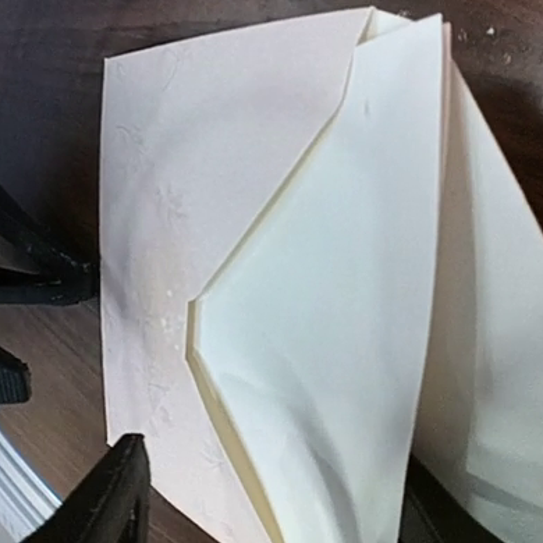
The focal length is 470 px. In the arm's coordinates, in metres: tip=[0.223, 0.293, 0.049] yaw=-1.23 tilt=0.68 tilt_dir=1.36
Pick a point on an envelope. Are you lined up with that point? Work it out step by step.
Envelope: at (334, 295)
Spot straight below the gripper: (315, 413)
Error right in the picture ≈ 0.004 m
Error up in the picture ≈ 0.032 m
Picture right, in the arm's axes = (cos(yaw), sin(yaw)) = (cos(-1.23), sin(-1.23)) = (0.334, -0.942)
Picture up, in the arm's axes = (-sin(yaw), cos(yaw)) = (0.942, 0.334)
Move = error right * picture right + error up * picture up = 0.004 * (0.334, -0.942) + 0.032 * (0.942, 0.334) = (0.031, 0.007) m
Goal = tip + move = (0.223, 0.293) + (0.031, 0.007) = (0.254, 0.300) m
Length of the move = sqrt(0.031^2 + 0.007^2) = 0.032 m
Lined up (within 0.02 m)? 0.032 >= 0.02, so no
